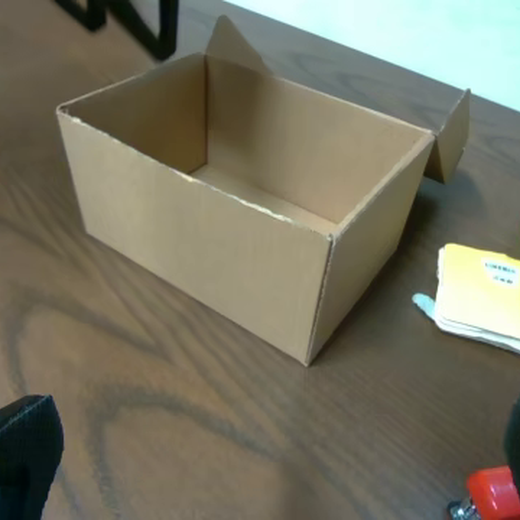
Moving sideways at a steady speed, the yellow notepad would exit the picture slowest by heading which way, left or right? Left
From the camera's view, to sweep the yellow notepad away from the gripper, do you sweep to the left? No
